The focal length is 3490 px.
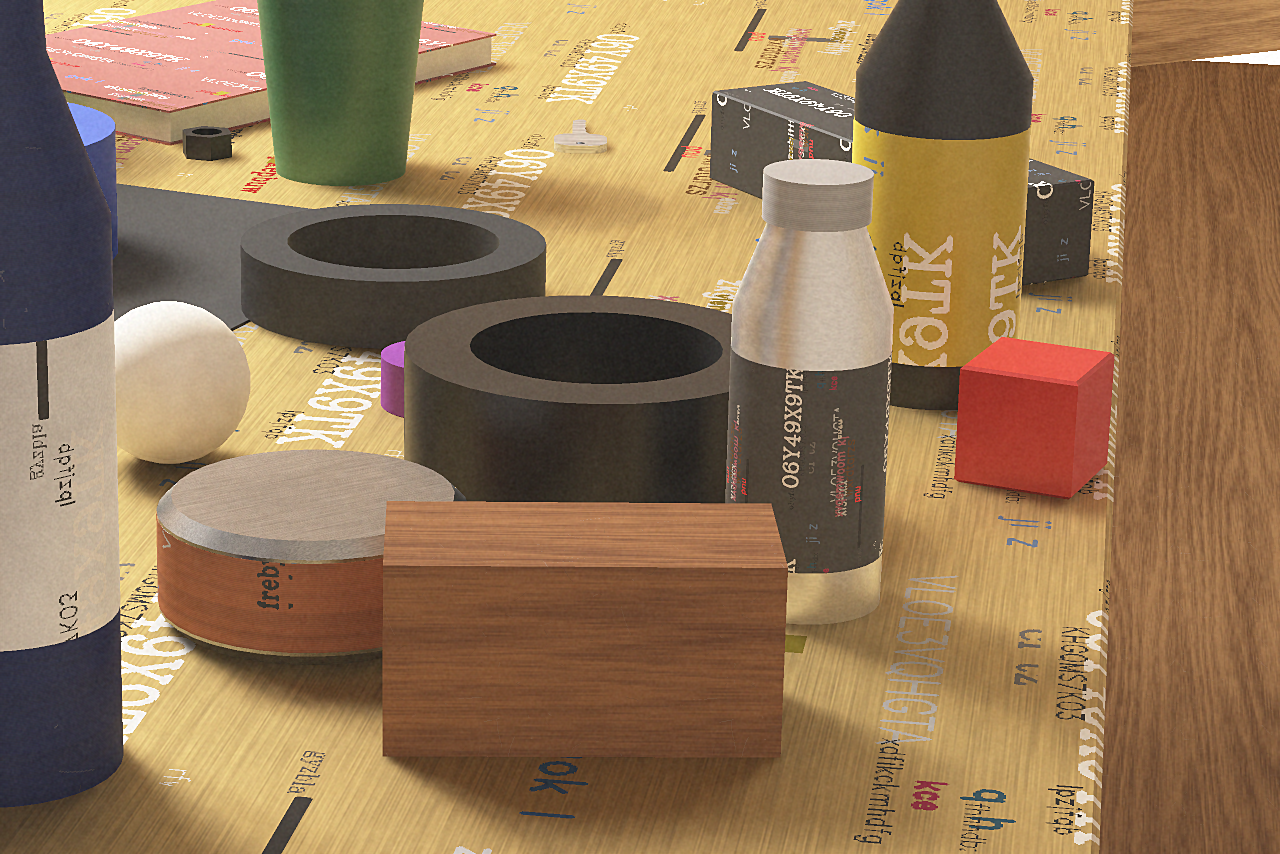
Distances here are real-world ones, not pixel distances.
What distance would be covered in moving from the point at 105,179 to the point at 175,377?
255mm

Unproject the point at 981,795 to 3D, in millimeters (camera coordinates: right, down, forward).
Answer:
(84, 90, 855)

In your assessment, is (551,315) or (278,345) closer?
(551,315)

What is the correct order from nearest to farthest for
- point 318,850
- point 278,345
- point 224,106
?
point 318,850
point 278,345
point 224,106

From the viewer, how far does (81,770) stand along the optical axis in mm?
842

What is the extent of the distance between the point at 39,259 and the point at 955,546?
33.4 centimetres

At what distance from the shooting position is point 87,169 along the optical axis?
0.814m

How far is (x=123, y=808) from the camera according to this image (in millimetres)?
835

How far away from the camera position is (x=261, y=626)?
91.9 centimetres

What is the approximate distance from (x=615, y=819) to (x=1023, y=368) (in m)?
0.289

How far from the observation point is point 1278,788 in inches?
111.03

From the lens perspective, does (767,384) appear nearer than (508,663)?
No

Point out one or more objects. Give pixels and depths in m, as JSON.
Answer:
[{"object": "bottle", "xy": [815, 386], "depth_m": 0.943}, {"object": "key", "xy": [580, 140], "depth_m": 1.503}]

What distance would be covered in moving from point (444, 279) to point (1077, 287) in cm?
25.4

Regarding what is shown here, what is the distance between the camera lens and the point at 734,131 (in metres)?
1.435

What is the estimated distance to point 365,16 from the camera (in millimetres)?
1403

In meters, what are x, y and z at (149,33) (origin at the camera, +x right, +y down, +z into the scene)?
(-0.231, -0.185, 1.641)

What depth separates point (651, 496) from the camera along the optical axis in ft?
3.293
